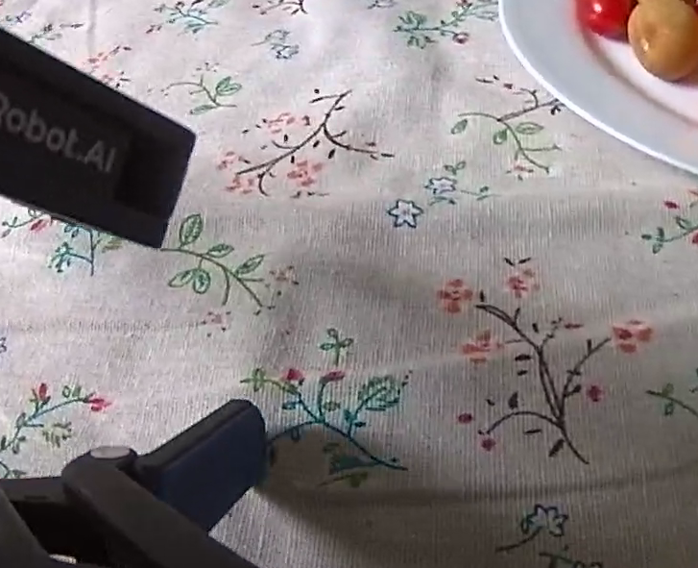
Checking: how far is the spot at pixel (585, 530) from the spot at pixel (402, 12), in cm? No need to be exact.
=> 21 cm
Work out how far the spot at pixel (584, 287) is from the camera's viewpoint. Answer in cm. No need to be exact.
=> 18 cm
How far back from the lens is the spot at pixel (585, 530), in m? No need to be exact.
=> 0.14 m
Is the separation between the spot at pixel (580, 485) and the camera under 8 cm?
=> no
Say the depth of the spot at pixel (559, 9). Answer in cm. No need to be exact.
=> 24 cm
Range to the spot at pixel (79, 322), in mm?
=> 195 mm
